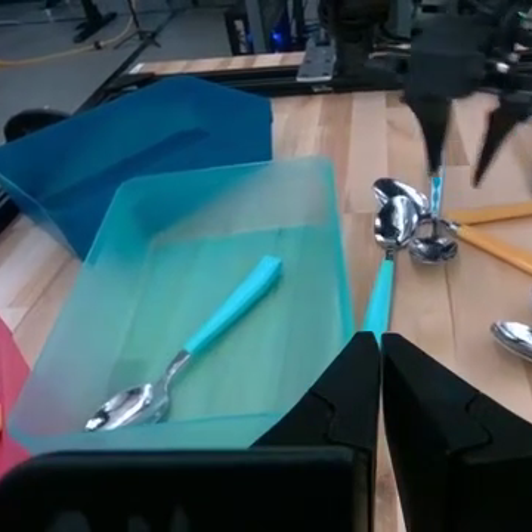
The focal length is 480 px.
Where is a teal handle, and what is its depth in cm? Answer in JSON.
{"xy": [257, 282], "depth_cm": 38.6}
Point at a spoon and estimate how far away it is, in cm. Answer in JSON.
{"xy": [139, 407], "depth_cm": 30.7}
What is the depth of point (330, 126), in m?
0.61
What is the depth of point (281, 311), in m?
0.38
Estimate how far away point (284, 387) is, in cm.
32.4
